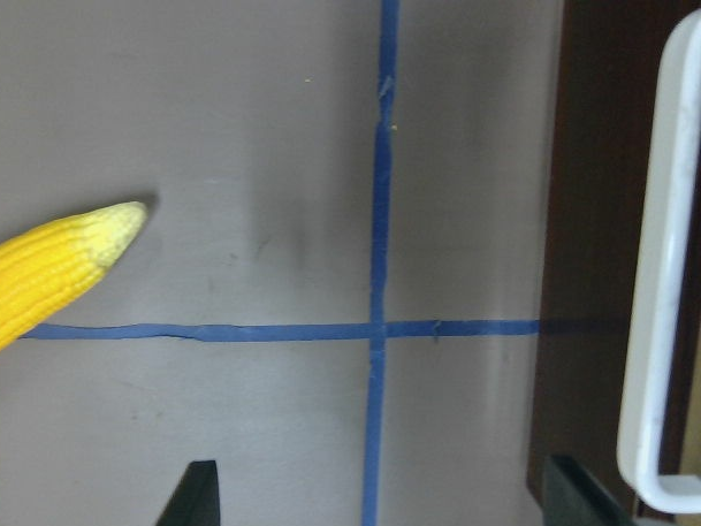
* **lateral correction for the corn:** Left
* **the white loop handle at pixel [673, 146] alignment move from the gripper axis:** 9 cm right, 10 cm up
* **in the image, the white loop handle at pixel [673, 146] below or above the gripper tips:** Above
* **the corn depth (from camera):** 27 cm
